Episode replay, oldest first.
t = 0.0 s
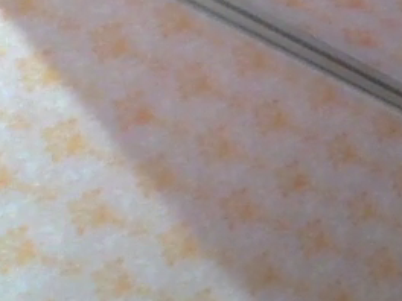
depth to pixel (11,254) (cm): 76
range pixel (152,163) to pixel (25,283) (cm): 21
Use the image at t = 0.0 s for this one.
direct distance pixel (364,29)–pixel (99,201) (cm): 42
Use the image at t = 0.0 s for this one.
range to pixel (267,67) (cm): 88
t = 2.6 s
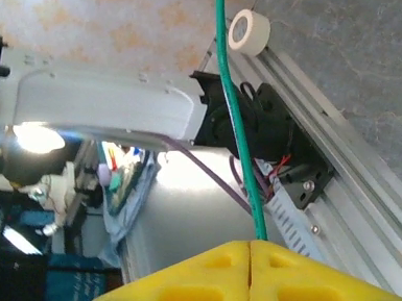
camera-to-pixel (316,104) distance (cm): 50
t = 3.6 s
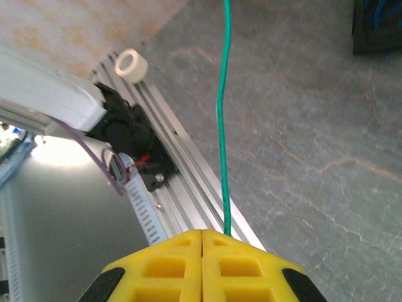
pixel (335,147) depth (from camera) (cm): 34
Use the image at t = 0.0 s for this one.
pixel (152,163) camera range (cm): 82
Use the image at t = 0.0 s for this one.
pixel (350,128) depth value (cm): 90
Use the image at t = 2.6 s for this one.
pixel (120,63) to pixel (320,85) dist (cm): 40
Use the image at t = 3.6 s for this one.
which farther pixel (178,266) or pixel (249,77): pixel (249,77)
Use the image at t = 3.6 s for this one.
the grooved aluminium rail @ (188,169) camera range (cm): 44
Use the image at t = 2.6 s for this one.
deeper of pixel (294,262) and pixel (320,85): pixel (320,85)
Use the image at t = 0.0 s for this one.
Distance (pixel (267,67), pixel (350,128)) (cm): 16
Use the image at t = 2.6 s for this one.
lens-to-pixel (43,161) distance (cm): 127
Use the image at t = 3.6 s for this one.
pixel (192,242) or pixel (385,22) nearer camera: pixel (192,242)
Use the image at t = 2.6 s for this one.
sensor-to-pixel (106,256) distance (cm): 102
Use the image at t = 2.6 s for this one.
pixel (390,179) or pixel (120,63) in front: pixel (390,179)
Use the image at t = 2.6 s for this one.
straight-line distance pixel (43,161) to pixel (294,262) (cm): 128
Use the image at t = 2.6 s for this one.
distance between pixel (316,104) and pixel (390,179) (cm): 14
